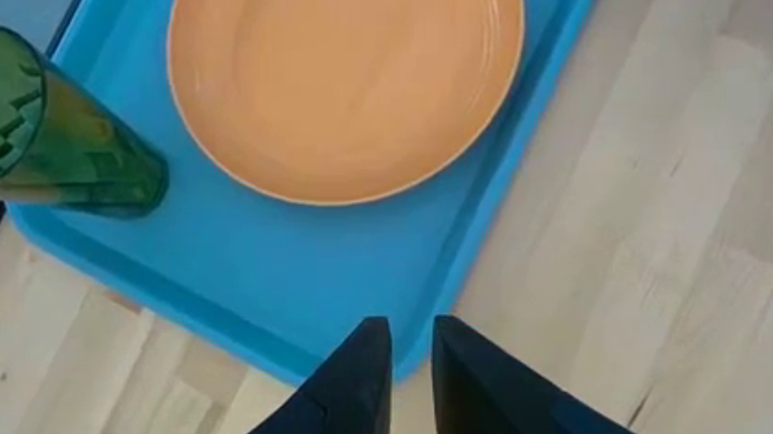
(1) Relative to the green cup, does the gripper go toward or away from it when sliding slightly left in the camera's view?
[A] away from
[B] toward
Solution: [B]
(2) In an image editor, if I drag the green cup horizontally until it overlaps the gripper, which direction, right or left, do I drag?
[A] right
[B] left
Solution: [A]
